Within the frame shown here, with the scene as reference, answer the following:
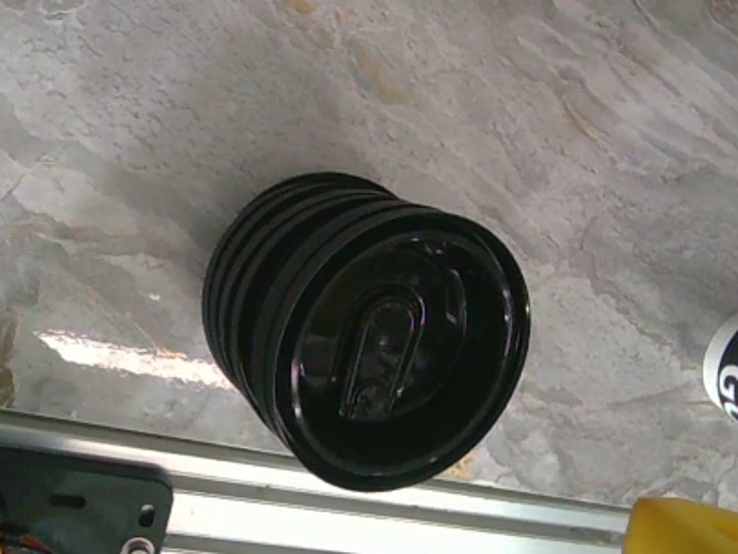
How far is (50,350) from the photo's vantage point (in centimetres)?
28.3

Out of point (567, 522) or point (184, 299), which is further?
point (567, 522)

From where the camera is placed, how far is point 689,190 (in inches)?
14.24

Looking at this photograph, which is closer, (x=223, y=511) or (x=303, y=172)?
(x=303, y=172)

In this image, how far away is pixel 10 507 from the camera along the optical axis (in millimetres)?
286

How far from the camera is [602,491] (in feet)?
1.28

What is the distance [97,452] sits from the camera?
301 millimetres

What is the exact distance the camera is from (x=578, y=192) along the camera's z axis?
0.34 m

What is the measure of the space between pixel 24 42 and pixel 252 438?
19.0 centimetres

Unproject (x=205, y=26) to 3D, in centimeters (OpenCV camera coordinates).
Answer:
(-6.4, -9.8, 27.3)

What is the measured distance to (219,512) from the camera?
1.067 feet

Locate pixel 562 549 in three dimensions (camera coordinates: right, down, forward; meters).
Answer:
(0.102, 0.145, 0.392)

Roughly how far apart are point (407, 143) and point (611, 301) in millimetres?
134

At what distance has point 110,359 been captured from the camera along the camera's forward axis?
292 millimetres

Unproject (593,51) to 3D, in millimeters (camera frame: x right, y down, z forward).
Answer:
(99, -100, 328)

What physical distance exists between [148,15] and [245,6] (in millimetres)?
38

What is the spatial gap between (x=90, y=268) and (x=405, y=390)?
13.7 cm

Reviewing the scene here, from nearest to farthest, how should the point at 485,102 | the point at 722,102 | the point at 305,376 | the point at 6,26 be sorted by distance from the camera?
the point at 305,376, the point at 6,26, the point at 485,102, the point at 722,102

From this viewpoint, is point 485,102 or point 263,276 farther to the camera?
point 485,102

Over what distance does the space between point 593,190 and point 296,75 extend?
0.494 ft

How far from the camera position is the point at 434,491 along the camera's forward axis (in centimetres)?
35.9

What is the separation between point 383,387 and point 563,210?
0.15m

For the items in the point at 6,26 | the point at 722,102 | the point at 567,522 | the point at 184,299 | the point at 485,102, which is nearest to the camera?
the point at 6,26
